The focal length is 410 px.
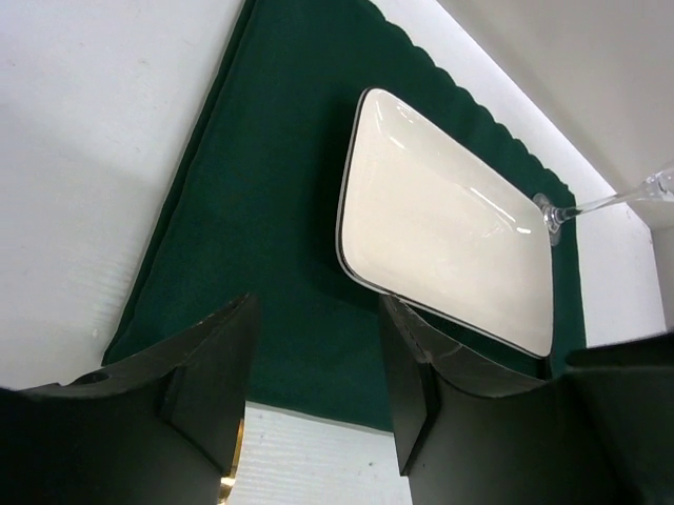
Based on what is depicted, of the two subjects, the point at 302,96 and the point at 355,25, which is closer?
the point at 302,96

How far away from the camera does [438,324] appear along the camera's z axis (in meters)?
0.312

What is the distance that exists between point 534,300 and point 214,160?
11.94 inches

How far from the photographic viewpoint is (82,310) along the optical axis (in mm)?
184

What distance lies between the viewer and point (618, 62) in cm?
51.9

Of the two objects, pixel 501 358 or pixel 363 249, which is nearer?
pixel 363 249

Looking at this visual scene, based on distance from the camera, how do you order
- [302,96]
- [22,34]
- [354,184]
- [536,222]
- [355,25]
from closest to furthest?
1. [22,34]
2. [354,184]
3. [302,96]
4. [355,25]
5. [536,222]

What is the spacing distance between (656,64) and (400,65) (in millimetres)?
374

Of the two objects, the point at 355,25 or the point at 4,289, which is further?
the point at 355,25

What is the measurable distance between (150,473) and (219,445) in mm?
38

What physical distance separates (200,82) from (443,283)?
0.222 m

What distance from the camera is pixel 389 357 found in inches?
5.03

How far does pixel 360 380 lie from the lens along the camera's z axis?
0.855ft

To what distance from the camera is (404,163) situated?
32.4 centimetres

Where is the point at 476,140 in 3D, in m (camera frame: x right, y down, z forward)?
(0.142, -0.122, 0.426)

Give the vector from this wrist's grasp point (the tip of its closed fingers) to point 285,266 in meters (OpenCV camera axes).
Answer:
(-0.027, -0.011, 0.099)

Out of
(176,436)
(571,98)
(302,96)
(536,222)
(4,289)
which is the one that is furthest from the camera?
(571,98)

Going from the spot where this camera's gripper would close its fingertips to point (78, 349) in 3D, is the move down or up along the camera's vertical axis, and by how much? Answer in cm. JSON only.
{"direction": "down", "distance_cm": 2.4}

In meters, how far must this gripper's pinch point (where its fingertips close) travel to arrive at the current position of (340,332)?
0.116

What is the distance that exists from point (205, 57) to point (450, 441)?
26.6 centimetres

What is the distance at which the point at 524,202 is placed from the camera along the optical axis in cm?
40.3

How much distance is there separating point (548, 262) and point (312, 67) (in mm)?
284

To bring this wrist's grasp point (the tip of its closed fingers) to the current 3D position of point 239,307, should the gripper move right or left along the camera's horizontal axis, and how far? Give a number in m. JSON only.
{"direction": "left", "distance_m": 0.025}

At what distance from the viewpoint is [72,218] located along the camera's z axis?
0.623 ft

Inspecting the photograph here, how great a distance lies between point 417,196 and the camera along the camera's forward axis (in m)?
0.328

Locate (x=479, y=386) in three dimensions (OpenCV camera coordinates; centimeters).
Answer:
(2.3, 2.1, 6.7)

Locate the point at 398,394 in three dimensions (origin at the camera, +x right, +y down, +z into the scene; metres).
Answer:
(0.016, 0.037, 0.113)
